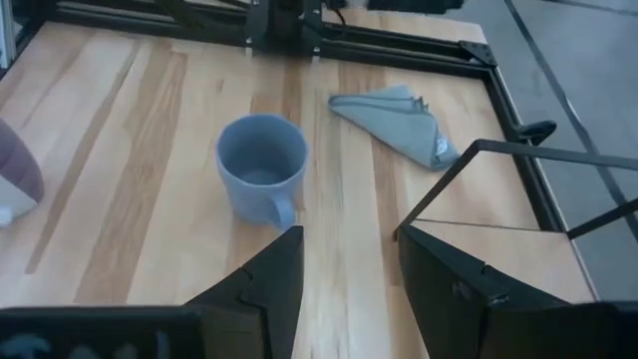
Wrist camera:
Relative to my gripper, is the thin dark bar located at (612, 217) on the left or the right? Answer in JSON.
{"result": "right"}
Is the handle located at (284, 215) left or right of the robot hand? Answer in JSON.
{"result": "left"}
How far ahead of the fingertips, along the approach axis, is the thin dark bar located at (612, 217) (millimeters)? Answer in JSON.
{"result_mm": 201}
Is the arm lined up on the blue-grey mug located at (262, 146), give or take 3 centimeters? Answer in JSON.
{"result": false}
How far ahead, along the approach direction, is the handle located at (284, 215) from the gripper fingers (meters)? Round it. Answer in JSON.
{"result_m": 0.18}
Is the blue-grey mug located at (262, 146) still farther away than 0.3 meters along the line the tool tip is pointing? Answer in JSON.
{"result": false}
